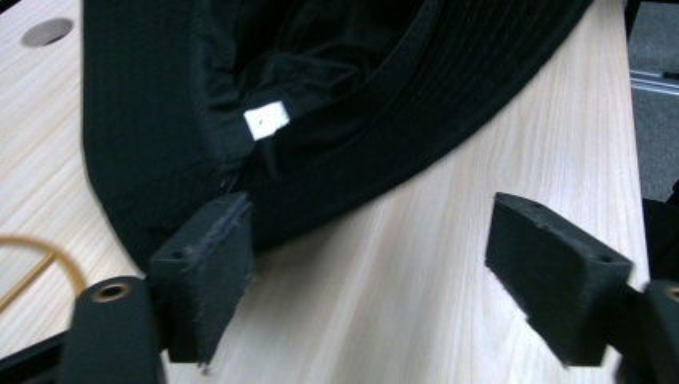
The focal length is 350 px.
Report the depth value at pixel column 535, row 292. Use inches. 3.2
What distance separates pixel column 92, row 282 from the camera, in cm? 19.9
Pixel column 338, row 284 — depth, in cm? 18.8
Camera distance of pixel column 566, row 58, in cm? 27.1
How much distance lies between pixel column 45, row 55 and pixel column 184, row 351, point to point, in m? 0.390
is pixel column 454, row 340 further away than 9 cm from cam yes
